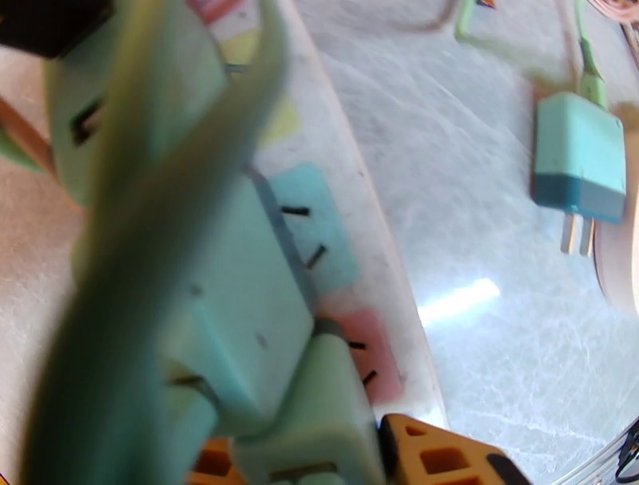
whether the teal plug at pixel (580,155) is farther from the viewer than the spot at pixel (464,214)
A) Yes
B) No
Answer: B
Please report the distance between the lens and the mint plug at pixel (320,415).
A) 0.105 meters
B) 0.055 meters
Answer: B
In this picture, how far from the camera is the spot at pixel (439,471)?
A) 0.070 meters
B) 0.019 meters
C) 0.133 meters
D) 0.036 meters
Answer: A
How far off is the strip at pixel (351,191) from whoever took this picture?
A) 0.131 meters
B) 0.058 meters
C) 0.198 meters
D) 0.087 meters
Answer: D
